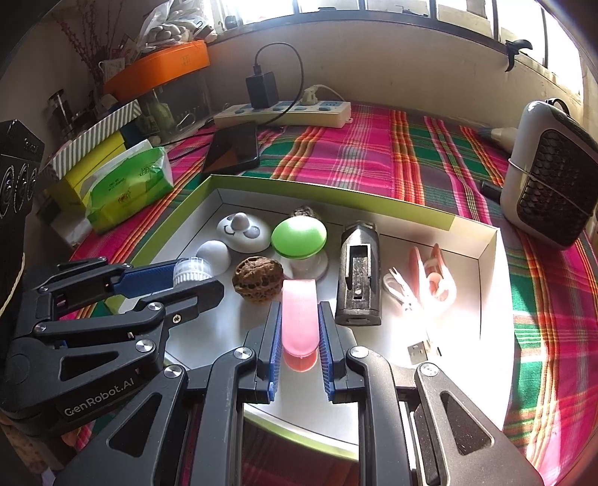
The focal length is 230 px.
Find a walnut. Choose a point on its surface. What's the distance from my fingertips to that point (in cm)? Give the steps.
Where the fingertips would meet: pixel (299, 314), depth ~ 12.9 cm
Walnut: pixel (258, 277), depth ~ 12.9 cm
Ahead = object depth - fingertip depth = 12.9 - 12.9 = 0.0 cm
Right of the fingertips ~ -2.3 cm
Down from the fingertips ~ -2.1 cm
Straight-line distance = sqrt(ahead**2 + right**2 + down**2) = sqrt(0.0**2 + (-2.3)**2 + (-2.1)**2) = 3.1 cm
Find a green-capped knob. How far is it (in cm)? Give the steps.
Location: (299, 237)
Edges: (271, 237), (326, 237)
Size in the image = 326 - 271 = 55 px
Actual size ~ 3.3 cm
Distance = focal length * actual size / size in the image = 230 * 3.3 / 55 = 13.8 cm
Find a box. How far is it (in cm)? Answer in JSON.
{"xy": [476, 340], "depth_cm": 10.5}
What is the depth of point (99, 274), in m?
0.101
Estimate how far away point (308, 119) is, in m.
0.318
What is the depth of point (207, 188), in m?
0.194
